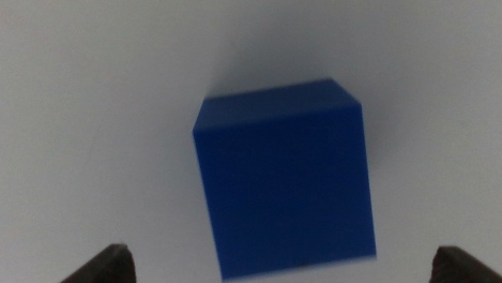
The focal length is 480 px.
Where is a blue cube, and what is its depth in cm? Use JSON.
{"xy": [280, 136], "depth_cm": 13.3}
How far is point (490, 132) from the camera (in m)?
0.19
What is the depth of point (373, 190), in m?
0.19
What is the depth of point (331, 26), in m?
0.17
